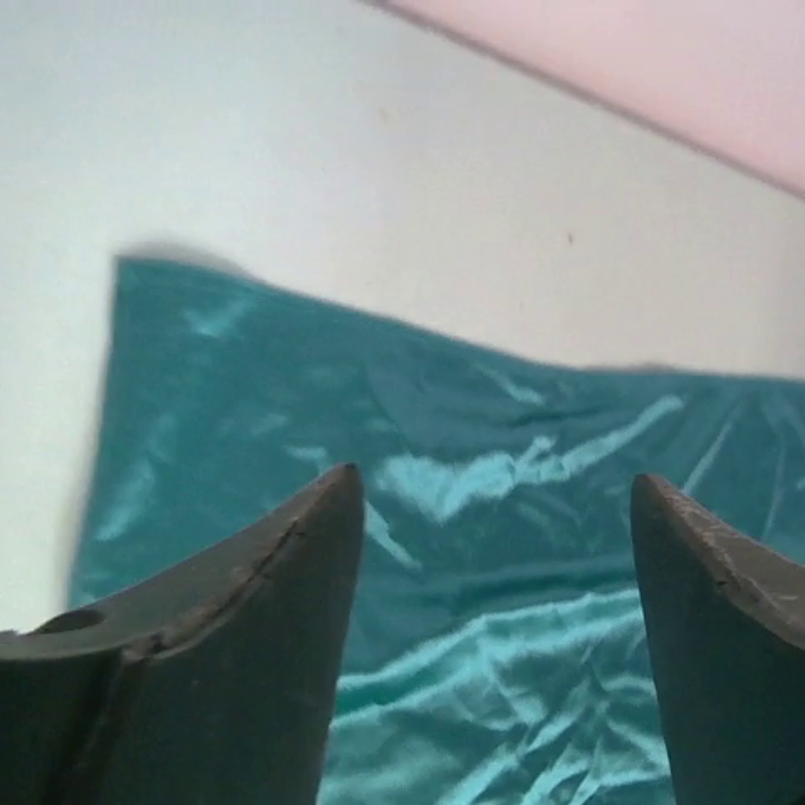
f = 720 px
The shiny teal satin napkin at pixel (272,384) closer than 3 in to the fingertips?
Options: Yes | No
No

